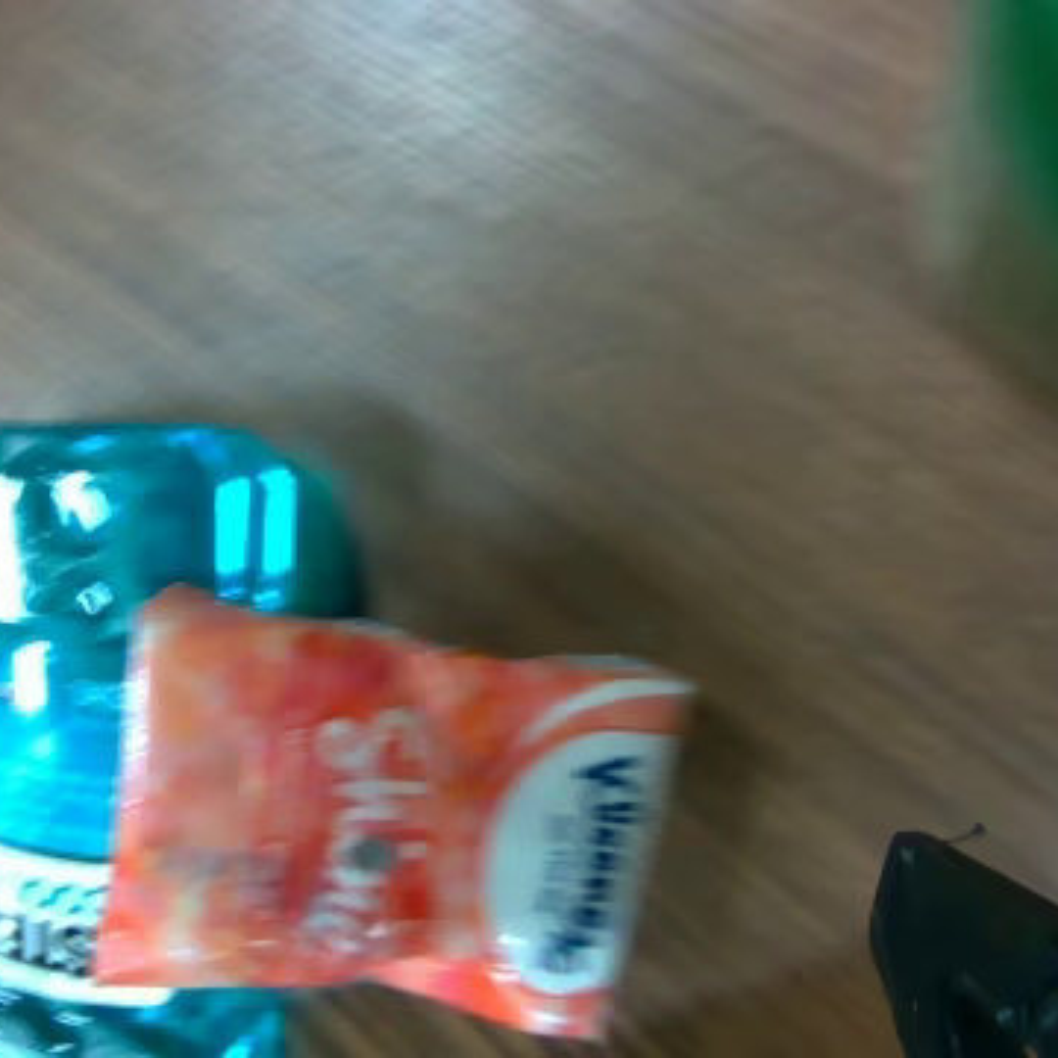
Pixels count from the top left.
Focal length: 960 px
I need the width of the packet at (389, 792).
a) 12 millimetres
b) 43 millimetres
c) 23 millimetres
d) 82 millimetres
b

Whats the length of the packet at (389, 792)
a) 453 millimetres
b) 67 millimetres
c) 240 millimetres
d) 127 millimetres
b

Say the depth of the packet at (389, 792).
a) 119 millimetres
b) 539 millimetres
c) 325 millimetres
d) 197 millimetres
a

